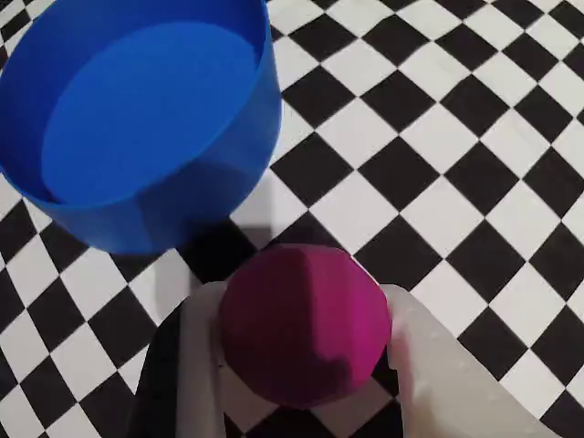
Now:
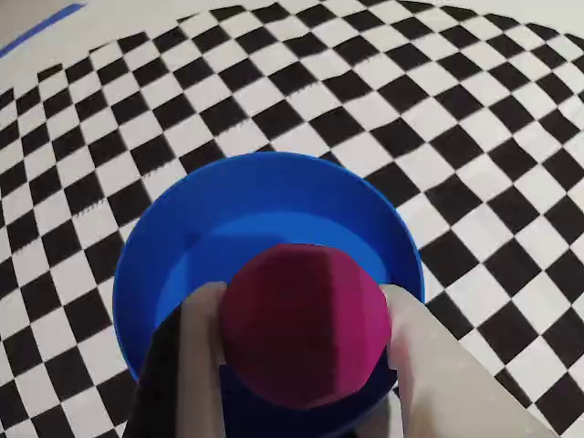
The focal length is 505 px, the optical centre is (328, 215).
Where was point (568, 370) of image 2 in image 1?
[480, 140]
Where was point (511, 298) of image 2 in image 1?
[397, 68]
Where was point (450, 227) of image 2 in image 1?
[323, 13]
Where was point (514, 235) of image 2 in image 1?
[395, 14]
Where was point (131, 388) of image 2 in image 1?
[20, 219]
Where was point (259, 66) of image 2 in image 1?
out of view
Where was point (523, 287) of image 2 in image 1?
[410, 58]
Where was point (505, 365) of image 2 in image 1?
[398, 133]
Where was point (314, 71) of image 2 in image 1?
out of view
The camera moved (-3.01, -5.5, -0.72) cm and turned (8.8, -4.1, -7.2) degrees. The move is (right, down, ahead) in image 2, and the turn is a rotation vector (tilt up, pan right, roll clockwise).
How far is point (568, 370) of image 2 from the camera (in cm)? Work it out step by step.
Match in image 1: (480, 140)
Lens distortion: too large to triangulate
Depth by eye ≈ 16.9 cm
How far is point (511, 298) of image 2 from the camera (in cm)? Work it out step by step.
Match in image 1: (397, 68)
Lens distortion: too large to triangulate
Depth by eye ≈ 18.5 cm
